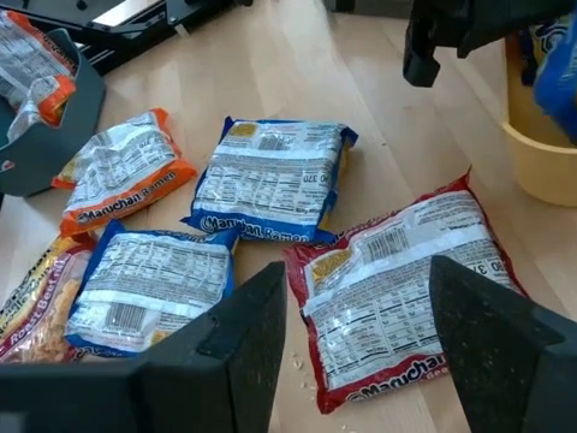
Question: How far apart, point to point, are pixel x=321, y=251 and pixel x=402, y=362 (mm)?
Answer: 96 millimetres

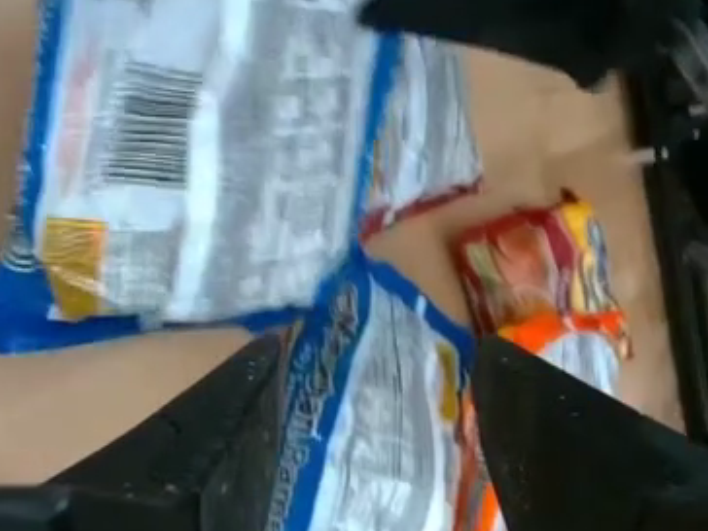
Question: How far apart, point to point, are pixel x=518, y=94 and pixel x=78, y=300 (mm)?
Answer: 344 millimetres

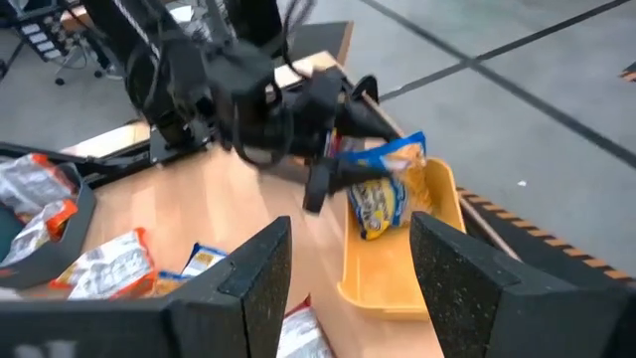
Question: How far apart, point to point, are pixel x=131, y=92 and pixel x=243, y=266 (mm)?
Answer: 592 millimetres

